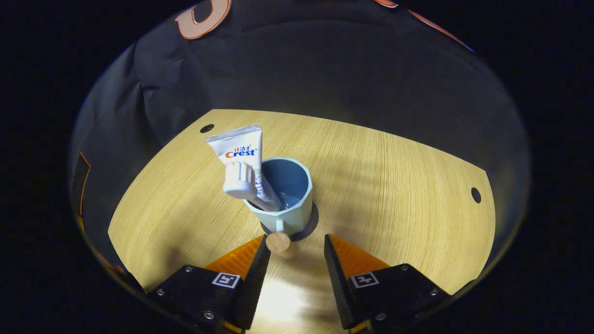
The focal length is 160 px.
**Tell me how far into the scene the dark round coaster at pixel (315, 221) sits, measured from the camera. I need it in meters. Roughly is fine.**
0.24 m

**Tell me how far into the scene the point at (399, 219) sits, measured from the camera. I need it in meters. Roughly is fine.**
0.23 m

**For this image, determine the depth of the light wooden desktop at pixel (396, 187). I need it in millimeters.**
274 mm

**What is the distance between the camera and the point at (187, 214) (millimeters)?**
255 mm

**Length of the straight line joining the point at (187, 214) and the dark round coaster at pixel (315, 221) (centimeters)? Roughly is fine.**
26 cm

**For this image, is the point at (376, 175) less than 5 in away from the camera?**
no

